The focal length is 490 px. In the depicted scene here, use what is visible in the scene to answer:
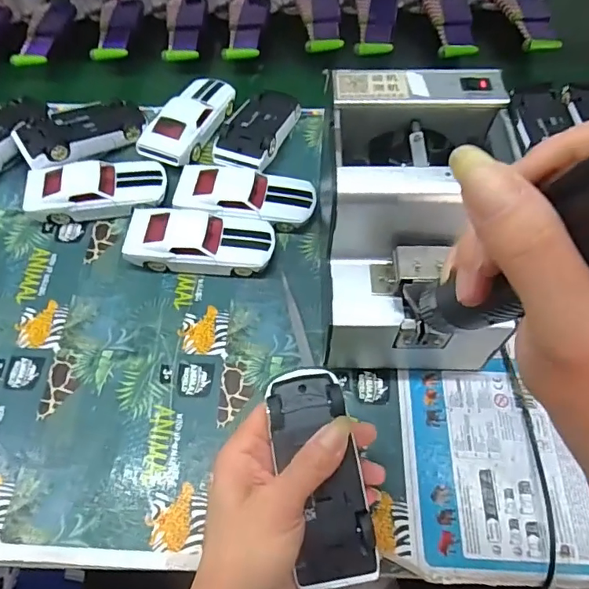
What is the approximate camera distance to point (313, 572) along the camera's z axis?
0.291 metres

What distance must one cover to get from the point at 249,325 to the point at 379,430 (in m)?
0.136

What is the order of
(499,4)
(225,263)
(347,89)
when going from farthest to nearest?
1. (499,4)
2. (225,263)
3. (347,89)

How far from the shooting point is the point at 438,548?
32.9cm

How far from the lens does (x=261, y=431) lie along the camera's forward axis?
1.010 ft

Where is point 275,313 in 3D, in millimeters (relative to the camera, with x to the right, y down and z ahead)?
(-16, 16, 419)

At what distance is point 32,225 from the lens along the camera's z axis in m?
0.467

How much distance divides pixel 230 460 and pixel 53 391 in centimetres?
18.1

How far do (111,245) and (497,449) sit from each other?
1.231ft

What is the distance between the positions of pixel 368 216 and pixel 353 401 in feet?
0.472

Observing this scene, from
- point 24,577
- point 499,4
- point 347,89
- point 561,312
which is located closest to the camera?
point 561,312

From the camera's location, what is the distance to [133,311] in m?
0.419

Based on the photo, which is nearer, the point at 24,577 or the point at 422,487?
the point at 422,487

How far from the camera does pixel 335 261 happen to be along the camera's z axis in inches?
13.66

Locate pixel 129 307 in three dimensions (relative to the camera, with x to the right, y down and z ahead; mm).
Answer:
(-144, 11, 421)

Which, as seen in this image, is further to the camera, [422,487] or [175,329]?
[175,329]

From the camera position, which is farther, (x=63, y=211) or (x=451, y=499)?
(x=63, y=211)

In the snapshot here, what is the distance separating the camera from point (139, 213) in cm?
43.8

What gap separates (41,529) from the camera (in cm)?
33.4

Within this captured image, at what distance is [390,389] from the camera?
385 millimetres

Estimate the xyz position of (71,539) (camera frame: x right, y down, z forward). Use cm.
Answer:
(-15.4, 17.0, 33.2)

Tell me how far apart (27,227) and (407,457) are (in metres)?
0.404

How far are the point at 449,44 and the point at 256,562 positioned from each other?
579 millimetres
